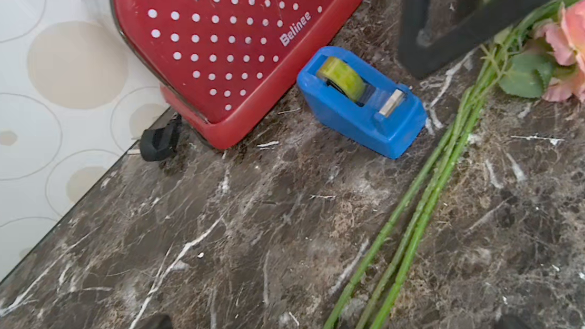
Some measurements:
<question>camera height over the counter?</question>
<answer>10.3 inches</answer>
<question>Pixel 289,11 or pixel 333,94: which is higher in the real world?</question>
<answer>pixel 289,11</answer>
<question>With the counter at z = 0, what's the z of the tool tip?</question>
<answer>6.5 inches</answer>
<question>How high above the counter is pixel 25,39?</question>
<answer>5.9 inches</answer>
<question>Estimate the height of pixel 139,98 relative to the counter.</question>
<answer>0.6 inches</answer>
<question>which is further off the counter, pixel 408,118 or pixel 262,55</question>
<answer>pixel 262,55</answer>
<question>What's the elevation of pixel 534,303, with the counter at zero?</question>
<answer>0.0 inches</answer>
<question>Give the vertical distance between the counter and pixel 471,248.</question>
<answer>0.0 inches</answer>
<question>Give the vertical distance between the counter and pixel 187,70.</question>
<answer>4.1 inches</answer>
